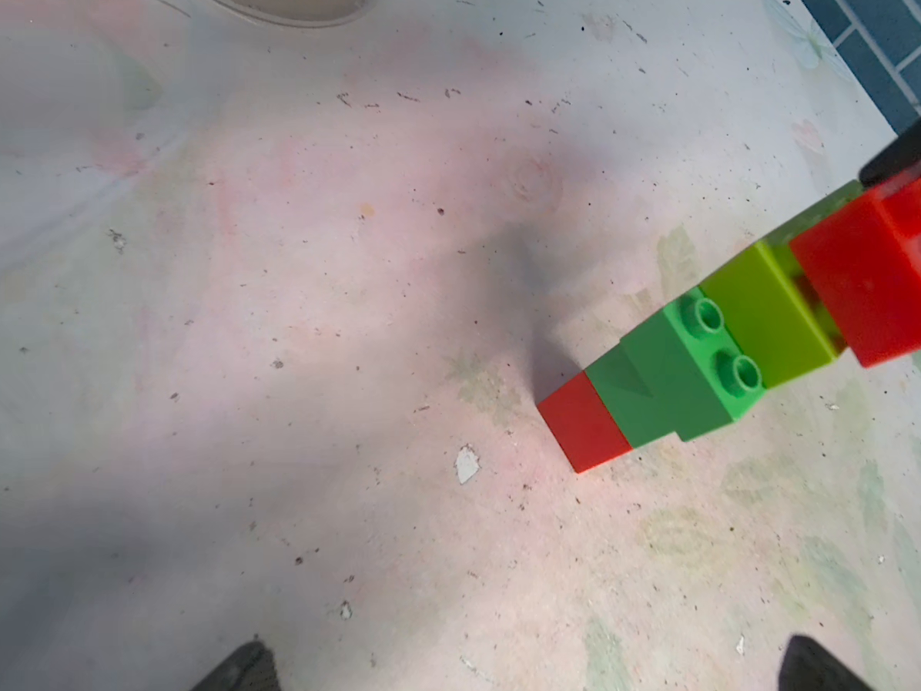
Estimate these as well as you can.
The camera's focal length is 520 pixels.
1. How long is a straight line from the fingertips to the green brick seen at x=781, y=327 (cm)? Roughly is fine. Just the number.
9
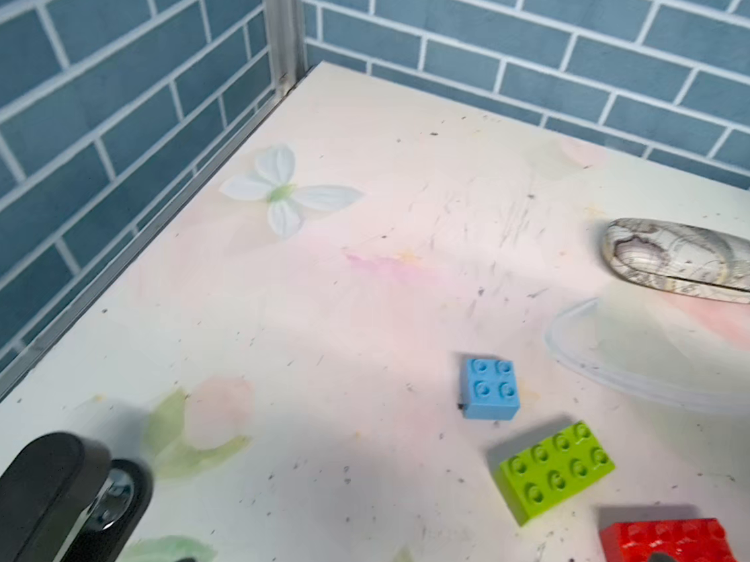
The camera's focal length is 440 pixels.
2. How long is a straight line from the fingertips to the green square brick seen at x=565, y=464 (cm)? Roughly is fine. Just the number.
19
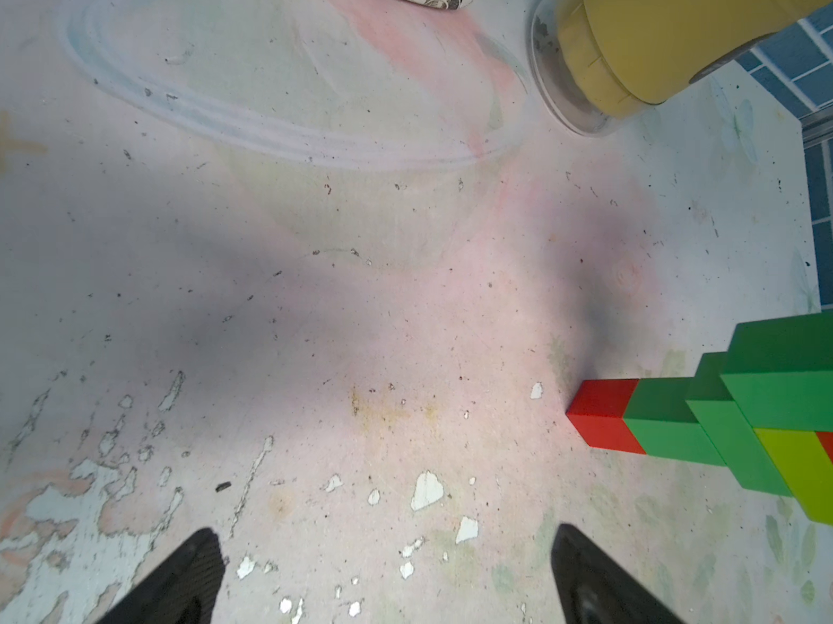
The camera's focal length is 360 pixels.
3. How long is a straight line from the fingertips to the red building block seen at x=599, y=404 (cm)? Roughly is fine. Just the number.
20
